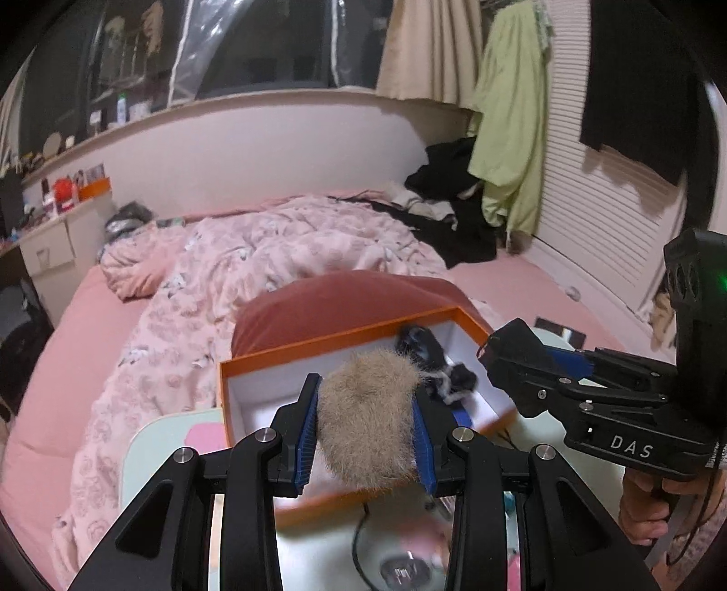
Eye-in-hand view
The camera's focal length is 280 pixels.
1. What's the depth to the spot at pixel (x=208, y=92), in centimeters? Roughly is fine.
81 cm
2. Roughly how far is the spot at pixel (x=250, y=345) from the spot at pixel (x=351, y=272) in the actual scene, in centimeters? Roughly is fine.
17 cm
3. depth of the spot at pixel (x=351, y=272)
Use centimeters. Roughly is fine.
39 cm
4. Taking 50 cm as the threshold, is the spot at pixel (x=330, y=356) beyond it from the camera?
No
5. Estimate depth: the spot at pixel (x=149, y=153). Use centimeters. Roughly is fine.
83 cm
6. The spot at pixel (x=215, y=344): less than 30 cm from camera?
No
